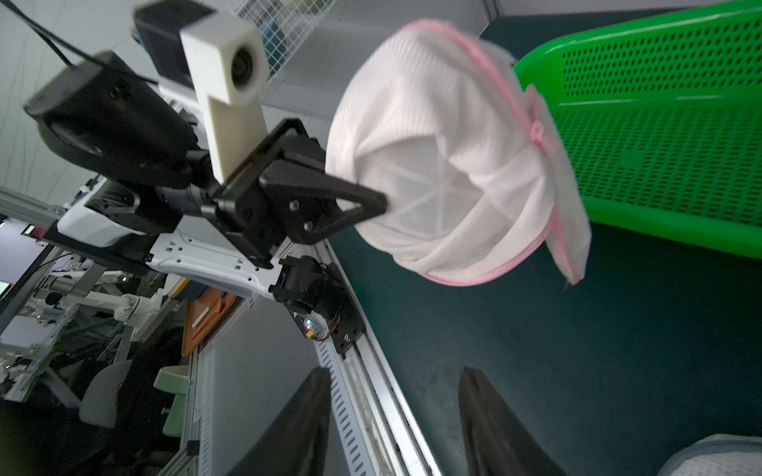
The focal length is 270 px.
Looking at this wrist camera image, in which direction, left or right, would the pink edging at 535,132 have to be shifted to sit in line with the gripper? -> left
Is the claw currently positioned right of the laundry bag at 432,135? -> no
